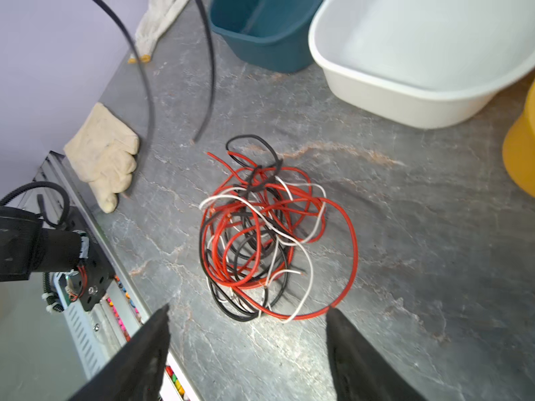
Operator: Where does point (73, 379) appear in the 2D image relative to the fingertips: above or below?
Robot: below
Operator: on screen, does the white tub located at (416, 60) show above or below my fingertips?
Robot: above
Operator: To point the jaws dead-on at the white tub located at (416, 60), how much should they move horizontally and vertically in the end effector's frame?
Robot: right: 0.172 m; up: 0.097 m
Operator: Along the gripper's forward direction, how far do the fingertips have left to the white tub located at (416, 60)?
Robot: about 0.194 m
